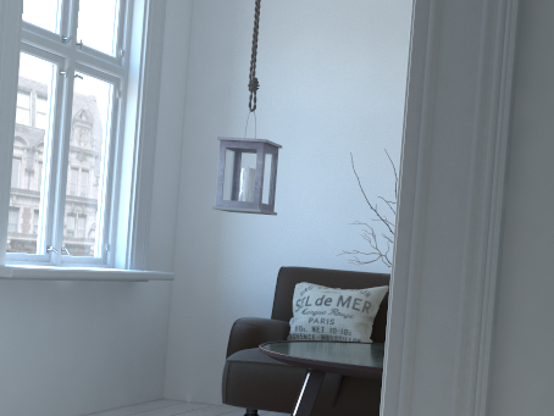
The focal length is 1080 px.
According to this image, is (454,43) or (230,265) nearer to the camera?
(454,43)

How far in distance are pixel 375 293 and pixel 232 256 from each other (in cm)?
105

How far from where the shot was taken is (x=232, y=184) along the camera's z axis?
190 inches

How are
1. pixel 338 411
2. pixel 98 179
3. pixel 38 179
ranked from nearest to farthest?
pixel 338 411
pixel 38 179
pixel 98 179

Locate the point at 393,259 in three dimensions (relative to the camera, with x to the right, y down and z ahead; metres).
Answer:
(0.20, 0.09, 1.82)

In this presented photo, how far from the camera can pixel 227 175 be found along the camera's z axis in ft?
15.9

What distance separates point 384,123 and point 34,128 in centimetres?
189

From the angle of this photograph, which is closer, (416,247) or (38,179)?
(416,247)

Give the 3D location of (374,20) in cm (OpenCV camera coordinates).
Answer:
(54, -104, 607)

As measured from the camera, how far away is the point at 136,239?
5.86 meters

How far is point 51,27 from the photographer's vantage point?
17.5 ft

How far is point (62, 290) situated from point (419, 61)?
384 centimetres

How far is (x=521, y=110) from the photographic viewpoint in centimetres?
177

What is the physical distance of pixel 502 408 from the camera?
1.75 m

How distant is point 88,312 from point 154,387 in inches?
34.9

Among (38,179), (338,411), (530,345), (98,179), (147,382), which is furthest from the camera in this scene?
(147,382)

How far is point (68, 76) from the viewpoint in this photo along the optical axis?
5391 millimetres

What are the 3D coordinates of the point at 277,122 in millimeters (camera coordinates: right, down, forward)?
(8, -482, 6239)

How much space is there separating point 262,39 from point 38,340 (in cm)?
220

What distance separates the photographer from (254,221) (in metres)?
6.25

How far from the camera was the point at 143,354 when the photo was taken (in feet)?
20.2

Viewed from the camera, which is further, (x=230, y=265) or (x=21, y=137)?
(x=230, y=265)

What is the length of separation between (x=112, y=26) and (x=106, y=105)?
0.41 meters
